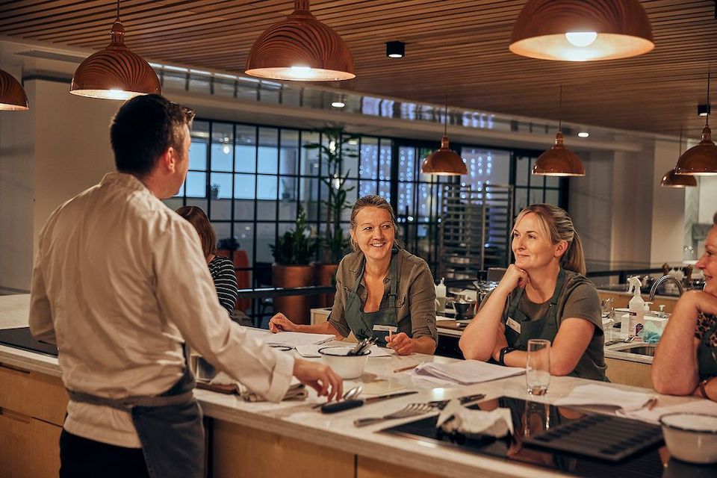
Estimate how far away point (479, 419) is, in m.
2.150
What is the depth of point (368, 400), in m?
2.385
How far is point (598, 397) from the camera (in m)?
2.551
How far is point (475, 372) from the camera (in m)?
2.930
